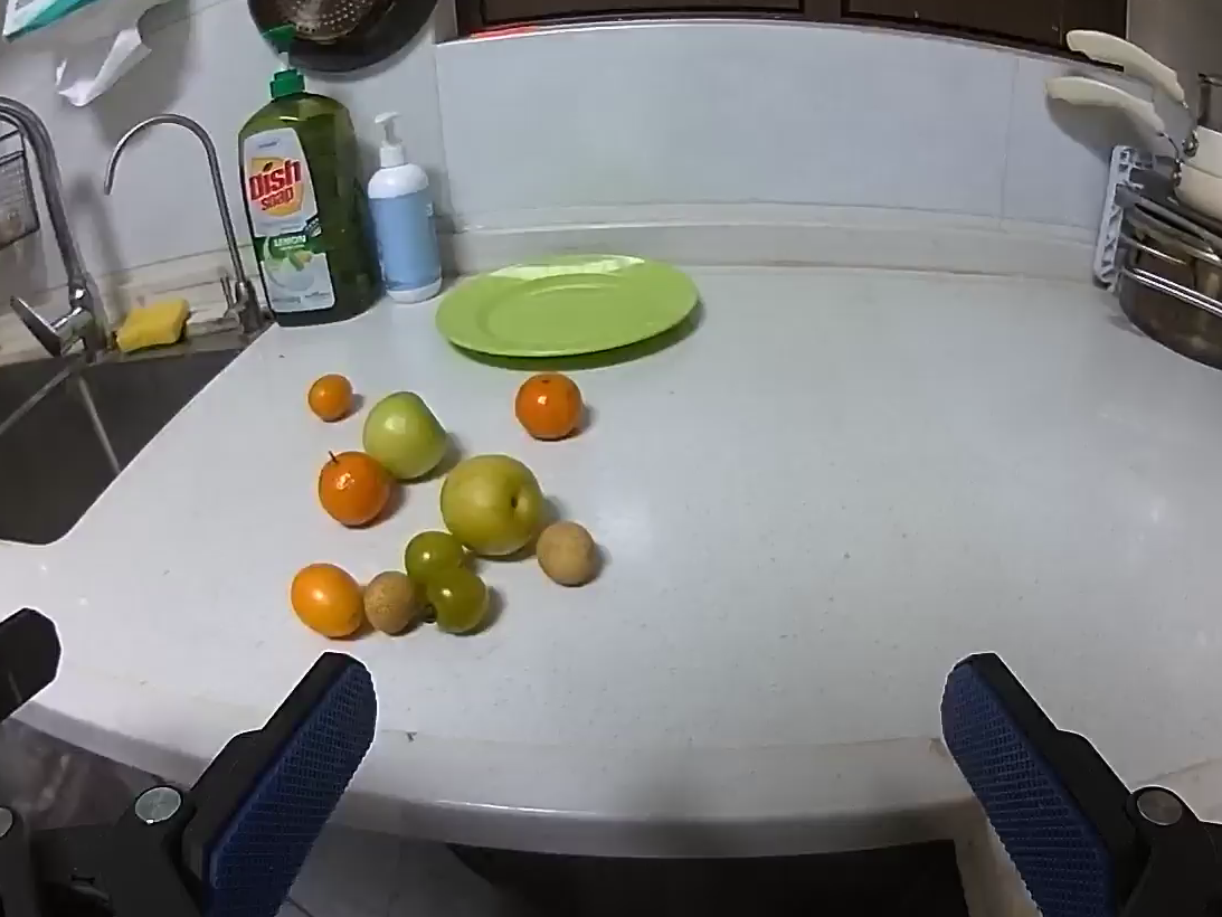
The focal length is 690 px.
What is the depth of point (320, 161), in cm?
53.3
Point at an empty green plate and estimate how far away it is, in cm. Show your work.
Pixel: (569, 306)
Edge pixels: (442, 337), (693, 282)
Size in pixels = √((693 − 442)² + (337 − 282)²) = 257 px
Real size ≈ 21.9 cm
Depth = focal length × real size / size in pixels = 690 × 21.9 / 257 = 58.8 cm
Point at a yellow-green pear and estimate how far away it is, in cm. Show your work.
Pixel: (491, 506)
Edge pixels: (469, 460), (515, 552)
Size in pixels = √((515 − 469)² + (552 − 460)²) = 103 px
Real size ≈ 4.9 cm
Depth = focal length × real size / size in pixels = 690 × 4.9 / 103 = 32.8 cm
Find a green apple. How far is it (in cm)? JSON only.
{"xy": [405, 435], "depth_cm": 37.0}
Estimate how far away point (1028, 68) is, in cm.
56.1
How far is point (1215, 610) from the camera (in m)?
0.27
